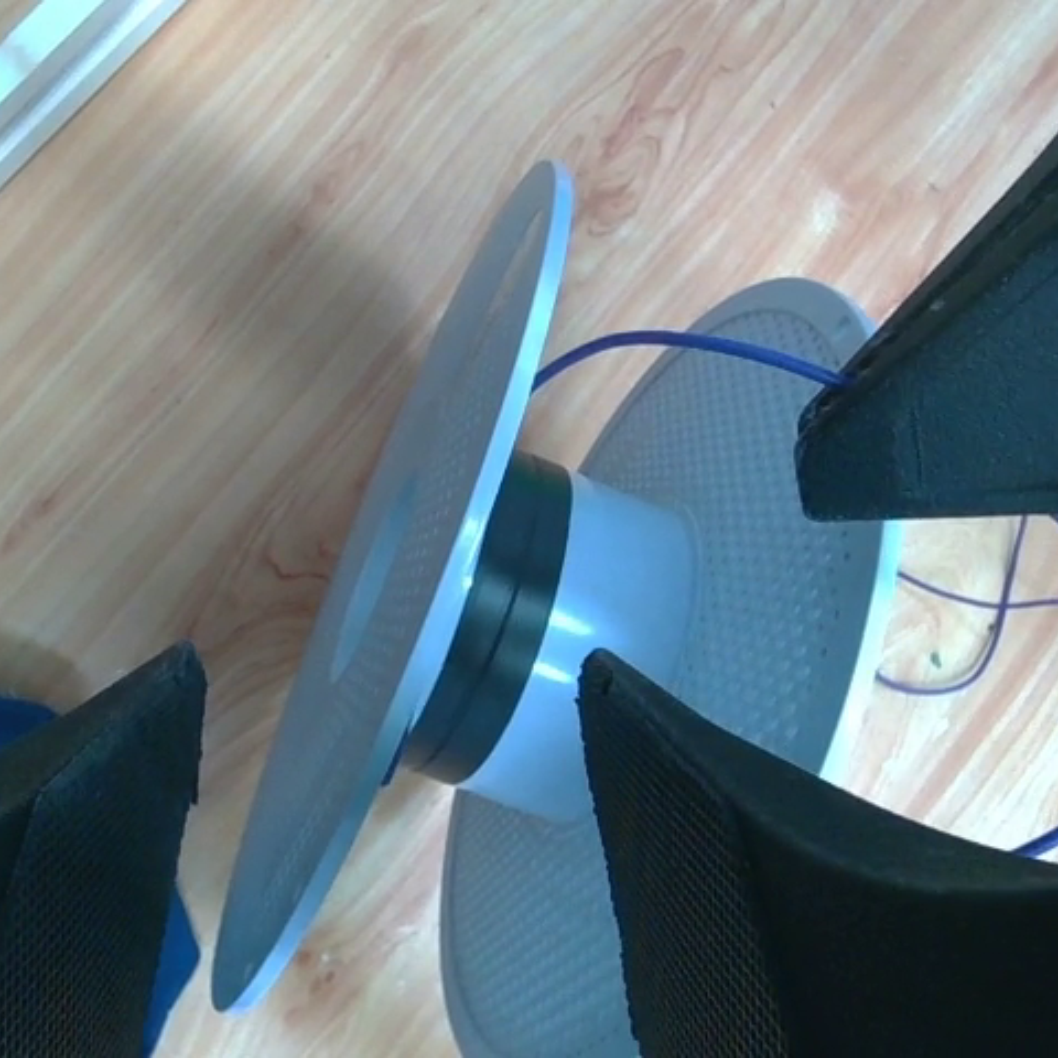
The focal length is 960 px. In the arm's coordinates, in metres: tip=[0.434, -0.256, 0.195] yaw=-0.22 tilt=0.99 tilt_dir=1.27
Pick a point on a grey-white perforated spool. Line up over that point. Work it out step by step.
Grey-white perforated spool: at (693, 450)
Going straight down, the gripper lands at: (384, 656)
Error right in the picture ≈ 0.082 m
Error up in the picture ≈ 0.050 m
Picture right, in the arm's axes = (cos(yaw), sin(yaw)) = (cos(-0.22), sin(-0.22)) = (0.976, -0.218)
Picture up, in the arm's axes = (-sin(yaw), cos(yaw)) = (0.218, 0.976)
Move = error right × picture right + error up × picture up = 0.082 × (0.976, -0.218) + 0.050 × (0.218, 0.976) = (0.091, 0.031) m
Target = tip + move = (0.434, -0.256) + (0.091, 0.031) = (0.525, -0.225) m
Distance to move = √(0.091² + 0.031²) = 0.096 m
Lined up to begin with (within 0.02 m)? 0.096 ≥ 0.02, so no
